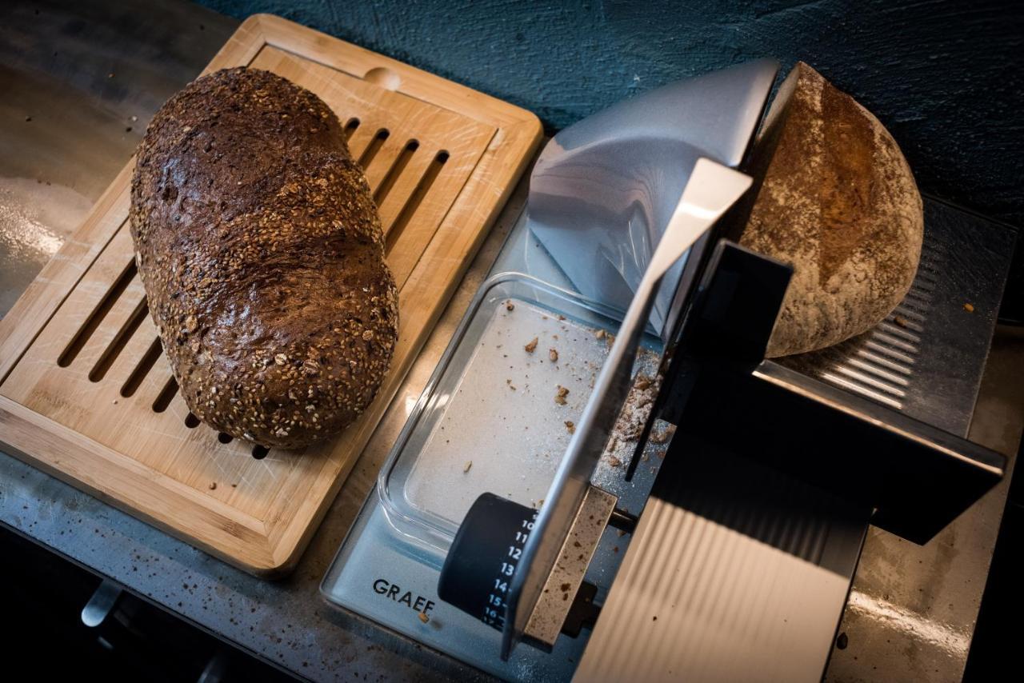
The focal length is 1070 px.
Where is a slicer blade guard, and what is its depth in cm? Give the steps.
Location: (638, 178)
Edges: (560, 266), (759, 59)
Size in the image = √((759 − 560)² + (266 − 59)²) = 287 px
Real size ≈ 17.9 cm
Distance = focal length × real size ÷ size in the image = 1070 × 17.9 ÷ 287 = 66.7 cm
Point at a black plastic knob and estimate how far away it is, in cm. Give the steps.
Location: (486, 557)
Edges: (467, 613), (506, 499)
Size in the image = √((506 − 467)² + (613 − 499)²) = 120 px
Real size ≈ 6.7 cm
Distance = focal length × real size ÷ size in the image = 1070 × 6.7 ÷ 120 = 59.7 cm
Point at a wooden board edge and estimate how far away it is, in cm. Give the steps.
Location: (417, 345)
Edges: (285, 566), (540, 127)
Size in the image = √((540 − 285)² + (566 − 127)²) = 508 px
Real size ≈ 38.2 cm
Distance = focal length × real size ÷ size in the image = 1070 × 38.2 ÷ 508 = 80.5 cm
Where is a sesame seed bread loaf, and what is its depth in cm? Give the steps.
Location: (263, 258)
Edges: (218, 73), (306, 442)
Size in the image = √((306 − 218)² + (442 − 73)²) = 379 px
Real size ≈ 26.4 cm
Distance = focal length × real size ÷ size in the image = 1070 × 26.4 ÷ 379 = 74.5 cm
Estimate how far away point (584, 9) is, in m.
0.773
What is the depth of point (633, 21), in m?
0.763
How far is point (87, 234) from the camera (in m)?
0.841
